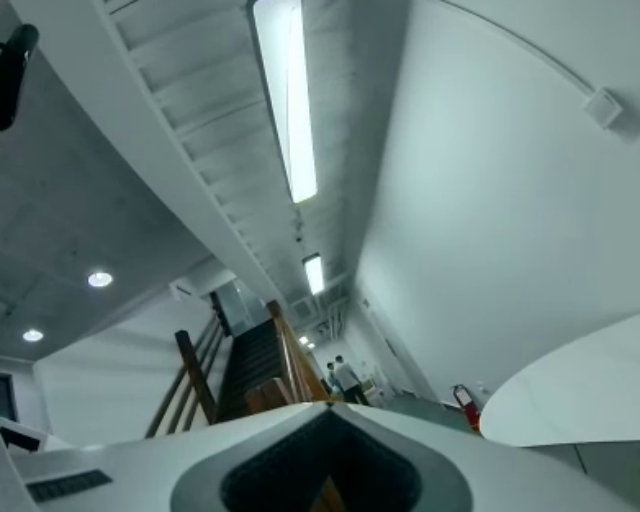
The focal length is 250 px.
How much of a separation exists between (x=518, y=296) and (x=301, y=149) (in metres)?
1.427

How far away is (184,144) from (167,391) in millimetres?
2514

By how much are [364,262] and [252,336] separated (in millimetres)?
3018

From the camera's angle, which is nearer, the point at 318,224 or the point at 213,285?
the point at 318,224

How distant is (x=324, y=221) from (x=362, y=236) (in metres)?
0.469

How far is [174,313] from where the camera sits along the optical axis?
3.693 metres

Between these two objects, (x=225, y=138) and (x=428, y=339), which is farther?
(x=428, y=339)

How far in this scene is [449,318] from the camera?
178.4 cm

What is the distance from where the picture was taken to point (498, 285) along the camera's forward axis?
1161mm

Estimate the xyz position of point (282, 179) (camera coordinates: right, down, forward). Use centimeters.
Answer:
(-30.9, -63.1, 201.4)

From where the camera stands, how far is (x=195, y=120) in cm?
128.5

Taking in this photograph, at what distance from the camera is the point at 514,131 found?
2.440 feet

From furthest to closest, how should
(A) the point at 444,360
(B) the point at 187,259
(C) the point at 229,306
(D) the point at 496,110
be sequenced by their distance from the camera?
(C) the point at 229,306, (B) the point at 187,259, (A) the point at 444,360, (D) the point at 496,110

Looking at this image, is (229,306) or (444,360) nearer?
(444,360)

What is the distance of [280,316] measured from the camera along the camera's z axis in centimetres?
330.8

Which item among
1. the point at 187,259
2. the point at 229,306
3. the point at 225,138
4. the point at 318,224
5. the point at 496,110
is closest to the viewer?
the point at 496,110

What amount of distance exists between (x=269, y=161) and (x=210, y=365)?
10.750ft

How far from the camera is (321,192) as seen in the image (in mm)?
2404

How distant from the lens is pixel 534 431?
17.30 inches

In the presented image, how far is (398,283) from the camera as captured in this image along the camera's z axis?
2399 millimetres

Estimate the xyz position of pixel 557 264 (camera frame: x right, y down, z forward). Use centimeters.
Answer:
(96.9, 0.5, 76.8)

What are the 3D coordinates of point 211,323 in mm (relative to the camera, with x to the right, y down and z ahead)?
(-2256, 1346, 4833)

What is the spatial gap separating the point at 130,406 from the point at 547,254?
312.0cm
